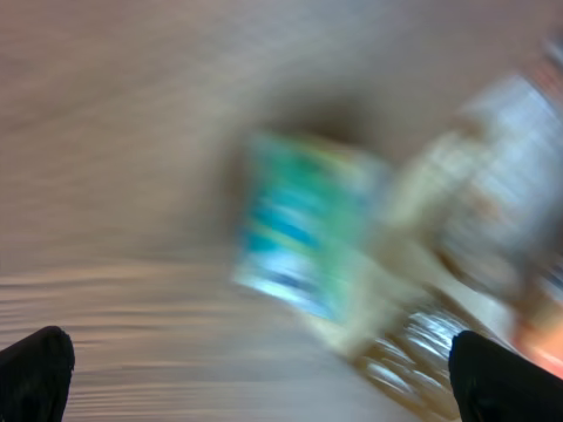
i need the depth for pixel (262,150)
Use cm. 19.7 cm
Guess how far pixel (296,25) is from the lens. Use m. 0.179 m
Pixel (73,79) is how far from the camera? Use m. 0.196 m
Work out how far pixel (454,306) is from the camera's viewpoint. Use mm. 210 mm
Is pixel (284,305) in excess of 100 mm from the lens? yep
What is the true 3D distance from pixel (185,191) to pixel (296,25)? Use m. 0.101 m
